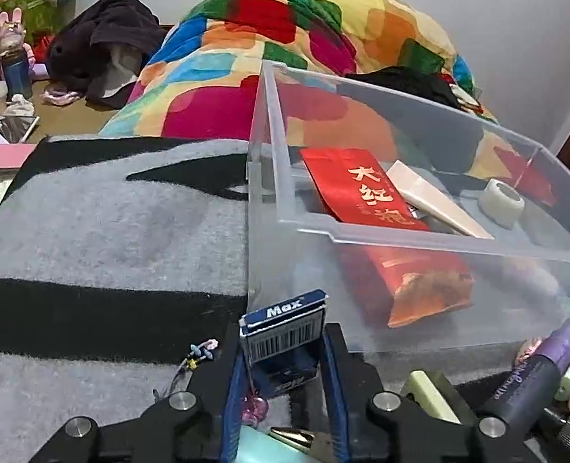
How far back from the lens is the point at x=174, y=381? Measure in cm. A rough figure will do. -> Somewhere near 12 cm.
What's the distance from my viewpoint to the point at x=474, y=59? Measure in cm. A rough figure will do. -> It's 158 cm away.
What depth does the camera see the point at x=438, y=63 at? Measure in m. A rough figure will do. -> Looks like 0.80 m.
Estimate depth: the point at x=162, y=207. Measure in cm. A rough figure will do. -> Approximately 19 cm.
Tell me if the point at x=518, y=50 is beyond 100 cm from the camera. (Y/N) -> Y
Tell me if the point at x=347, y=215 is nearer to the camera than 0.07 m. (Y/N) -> N
